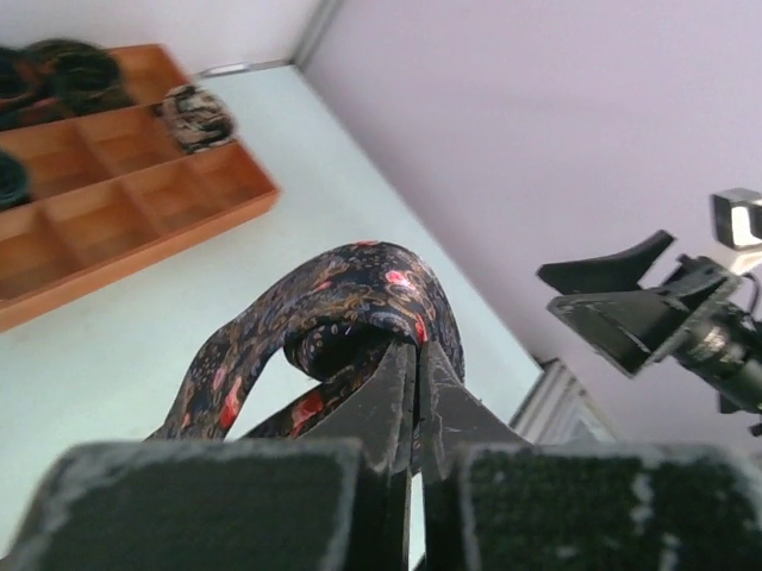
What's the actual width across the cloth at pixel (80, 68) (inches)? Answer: Maybe 3.0in.
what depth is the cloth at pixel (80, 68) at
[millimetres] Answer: About 573mm.
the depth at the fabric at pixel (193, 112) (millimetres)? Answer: I'd estimate 636mm.
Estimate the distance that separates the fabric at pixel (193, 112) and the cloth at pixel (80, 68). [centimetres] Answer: roughly 12.2cm
